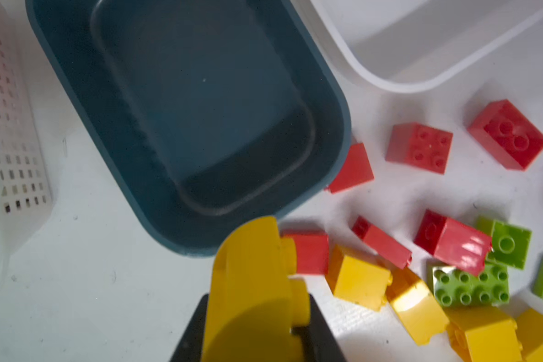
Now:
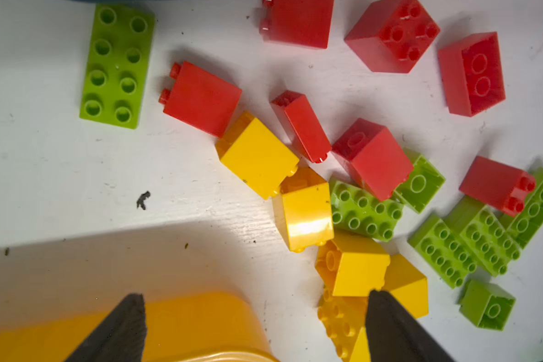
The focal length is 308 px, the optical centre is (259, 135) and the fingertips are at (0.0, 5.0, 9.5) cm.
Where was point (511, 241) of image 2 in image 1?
out of view
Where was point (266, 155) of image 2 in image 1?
[364, 278]
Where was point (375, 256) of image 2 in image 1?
[498, 324]
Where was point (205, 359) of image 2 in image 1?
out of view
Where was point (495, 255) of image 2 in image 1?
out of view
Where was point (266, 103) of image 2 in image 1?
[348, 231]
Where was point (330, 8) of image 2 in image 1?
[365, 152]
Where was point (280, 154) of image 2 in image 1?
[374, 273]
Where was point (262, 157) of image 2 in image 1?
[362, 281]
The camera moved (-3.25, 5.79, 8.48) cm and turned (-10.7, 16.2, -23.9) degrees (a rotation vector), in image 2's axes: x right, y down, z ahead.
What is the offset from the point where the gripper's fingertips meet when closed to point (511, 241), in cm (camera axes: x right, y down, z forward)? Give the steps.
In image 1: out of view, so can't triangulate
Depth: about 25.8 cm
Right of the camera: about 21.2 cm
Down from the camera: about 8.4 cm
From the fingertips = (right, down, depth) - fingertips = (21.2, 8.4, 25.8) - (0.0, 5.0, 9.5) = (21.2, 3.4, 16.3) cm
Between the fingers? no
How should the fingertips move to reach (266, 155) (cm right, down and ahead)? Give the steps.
In image 1: (364, 278)
Lens distortion: small, but non-square pixels can throw off triangulation
Depth: about 18.6 cm
Right of the camera = (x - centre x) * depth / focal length = (266 - 259) * 18.6 / 308 = 0.4 cm
Down from the camera = (y - centre y) * depth / focal length = (155 - 135) * 18.6 / 308 = 1.2 cm
From the fingertips = (right, down, depth) - fingertips = (0.4, 1.2, 18.6) - (0.0, 5.0, 9.5) = (0.4, -3.8, 9.1) cm
Between the fingers? no
